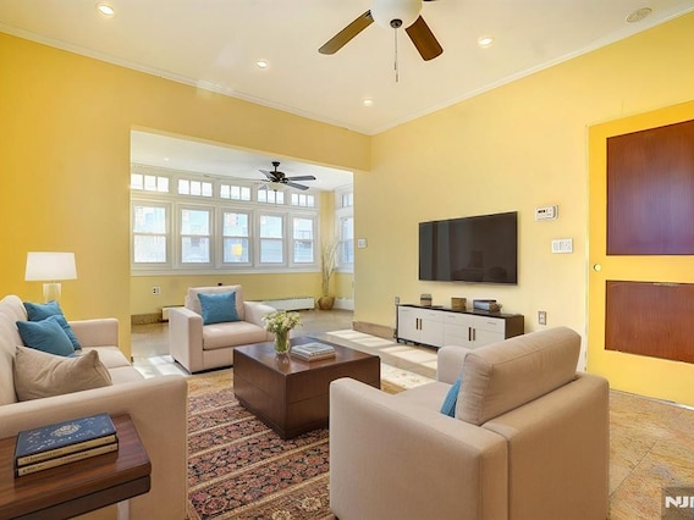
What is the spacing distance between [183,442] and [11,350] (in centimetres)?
99

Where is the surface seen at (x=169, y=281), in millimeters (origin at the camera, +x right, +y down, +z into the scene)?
(-3453, 415, 7172)

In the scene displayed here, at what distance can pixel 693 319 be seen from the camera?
293cm

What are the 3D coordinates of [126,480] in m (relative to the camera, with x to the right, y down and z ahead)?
(-0.65, 0.65, 1.09)

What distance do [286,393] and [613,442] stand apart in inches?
85.9

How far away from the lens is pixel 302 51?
3595 millimetres

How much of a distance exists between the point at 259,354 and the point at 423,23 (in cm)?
277

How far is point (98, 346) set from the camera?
3207mm

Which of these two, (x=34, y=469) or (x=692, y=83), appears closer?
(x=34, y=469)

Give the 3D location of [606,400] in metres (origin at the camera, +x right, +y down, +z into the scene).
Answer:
(1.14, 0.62, 1.62)

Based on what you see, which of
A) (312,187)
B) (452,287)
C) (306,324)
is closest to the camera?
(452,287)

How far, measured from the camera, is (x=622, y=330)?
131 inches

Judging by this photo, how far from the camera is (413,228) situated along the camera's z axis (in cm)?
534

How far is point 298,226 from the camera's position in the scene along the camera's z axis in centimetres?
896

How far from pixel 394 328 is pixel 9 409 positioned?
4.63m

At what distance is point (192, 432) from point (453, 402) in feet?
6.43

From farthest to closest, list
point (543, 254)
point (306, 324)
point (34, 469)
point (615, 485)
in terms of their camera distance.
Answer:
point (306, 324) → point (543, 254) → point (615, 485) → point (34, 469)

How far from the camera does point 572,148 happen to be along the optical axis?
3.65m

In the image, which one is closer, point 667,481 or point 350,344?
point 667,481

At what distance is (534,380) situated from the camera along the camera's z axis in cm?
140

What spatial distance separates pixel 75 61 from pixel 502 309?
17.0 feet

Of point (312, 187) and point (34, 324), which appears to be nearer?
point (34, 324)

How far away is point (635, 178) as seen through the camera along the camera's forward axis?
10.6 ft
